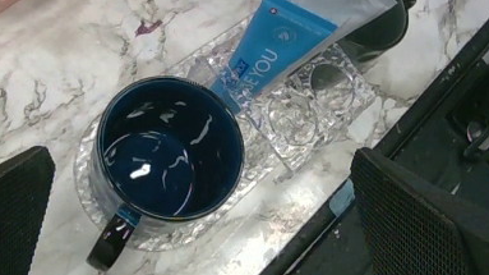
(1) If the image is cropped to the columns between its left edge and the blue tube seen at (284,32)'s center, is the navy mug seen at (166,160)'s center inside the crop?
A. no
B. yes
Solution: B
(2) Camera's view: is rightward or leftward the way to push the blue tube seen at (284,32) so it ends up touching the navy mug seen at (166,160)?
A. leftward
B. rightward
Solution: A
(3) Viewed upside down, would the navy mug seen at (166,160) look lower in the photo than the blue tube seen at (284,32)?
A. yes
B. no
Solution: B
